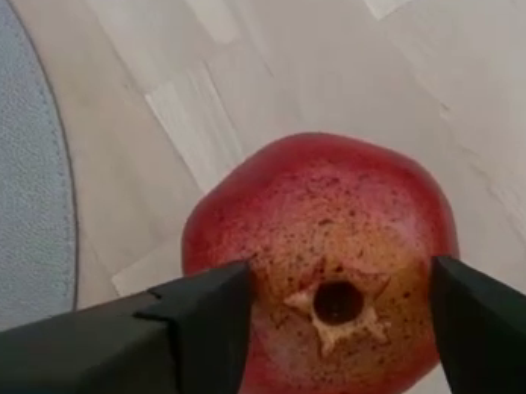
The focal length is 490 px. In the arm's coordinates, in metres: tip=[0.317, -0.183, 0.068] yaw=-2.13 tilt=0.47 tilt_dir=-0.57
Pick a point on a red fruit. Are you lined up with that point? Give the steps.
Red fruit: at (322, 276)
Going straight down, the gripper lands at: (340, 279)
Gap right in the image: about -0.005 m
Gap up in the image: about 0.002 m
Image right, in the arm's axes = (cos(yaw), sin(yaw)) = (cos(-2.13), sin(-2.13)) = (-0.531, -0.848)
Image up, in the arm's axes = (-sin(yaw), cos(yaw)) = (0.848, -0.531)
Move = gap right * image right + gap up * image up = -0.005 * (-0.531, -0.848) + 0.002 * (0.848, -0.531) = (0.004, 0.003) m
Target = tip + move = (0.317, -0.183) + (0.004, 0.003) = (0.321, -0.180) m
Length of the move = sqrt(0.004^2 + 0.003^2) = 0.005 m
Lined up (within 0.02 m)? 0.005 < 0.02, so yes
